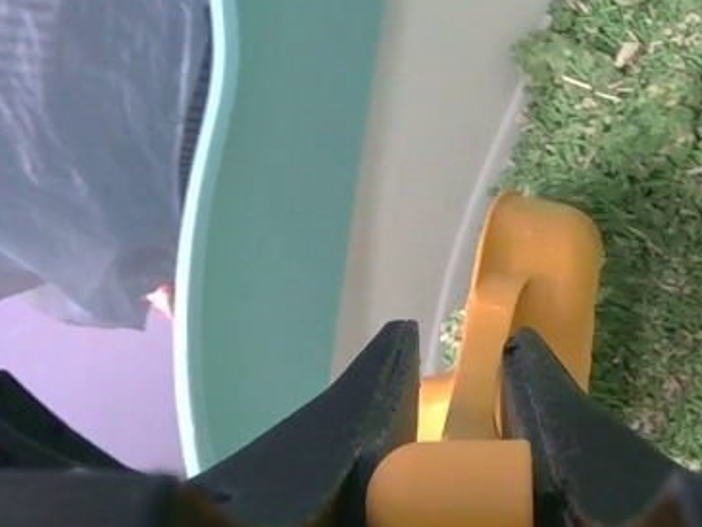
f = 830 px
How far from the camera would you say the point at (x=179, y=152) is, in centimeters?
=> Roughly 30.2 cm.
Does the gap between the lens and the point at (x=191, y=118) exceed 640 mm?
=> no
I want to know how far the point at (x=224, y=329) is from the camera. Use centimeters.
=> 27.7 cm, roughly.
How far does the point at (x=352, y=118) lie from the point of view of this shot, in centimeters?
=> Its depth is about 30.5 cm.
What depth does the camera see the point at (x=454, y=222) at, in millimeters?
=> Depth: 333 mm.
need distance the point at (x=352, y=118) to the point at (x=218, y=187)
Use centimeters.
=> Somewhere around 6.5 cm.
